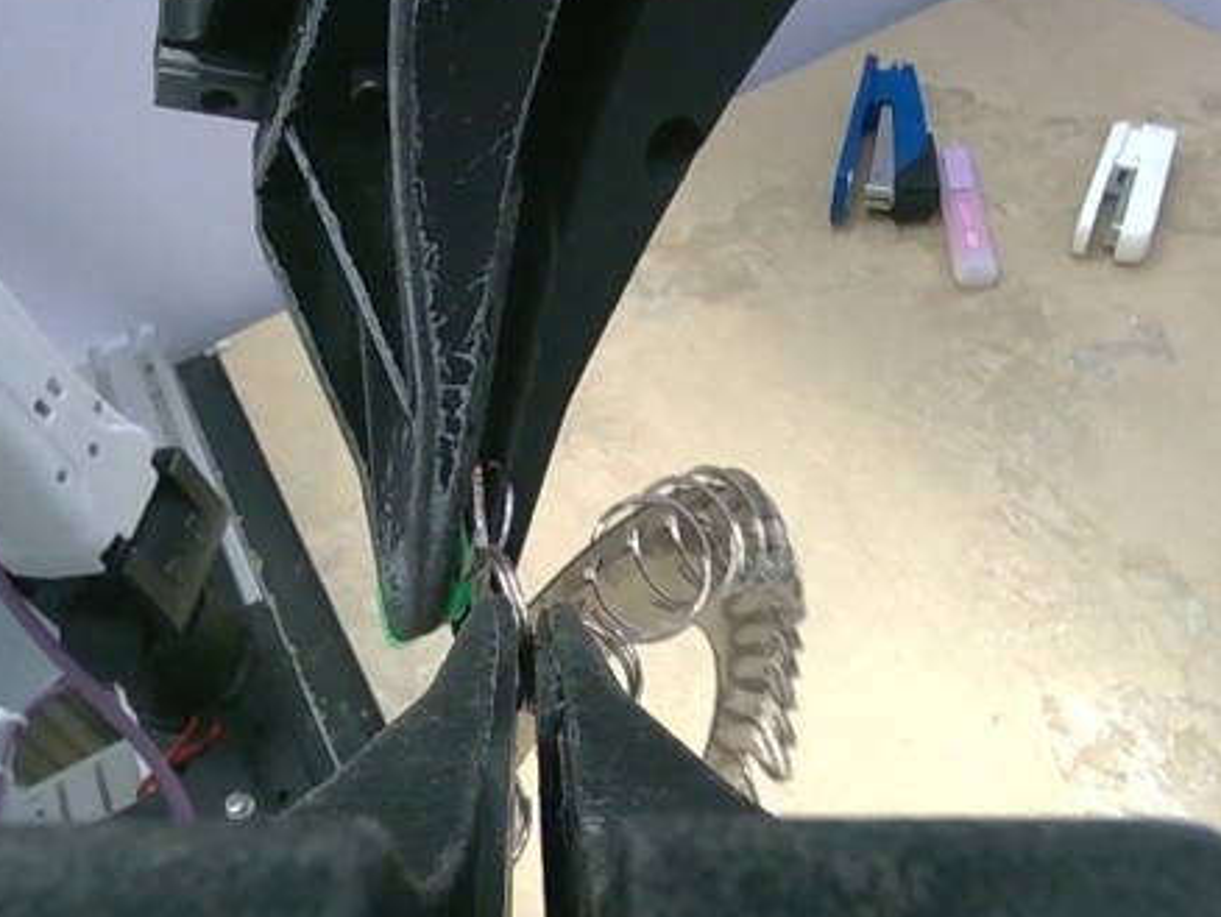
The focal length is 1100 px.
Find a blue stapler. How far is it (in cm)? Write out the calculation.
Location: (901, 157)
Endpoints: (846, 139), (932, 139)
Size in the image = 932 - 846 = 86 px
Physical size ≈ 5.5 cm
Distance = focal length · physical size / size in the image = 1100 · 5.5 / 86 = 70.3 cm
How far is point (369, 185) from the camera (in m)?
0.17
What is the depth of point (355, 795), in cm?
8.1
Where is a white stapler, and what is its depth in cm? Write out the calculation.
Location: (1138, 151)
Endpoints: (1094, 183), (1161, 202)
Size in the image = √((1161 - 1094)² + (202 - 183)²) = 70 px
Physical size ≈ 4.1 cm
Distance = focal length · physical size / size in the image = 1100 · 4.1 / 70 = 64.4 cm
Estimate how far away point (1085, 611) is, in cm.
50.5
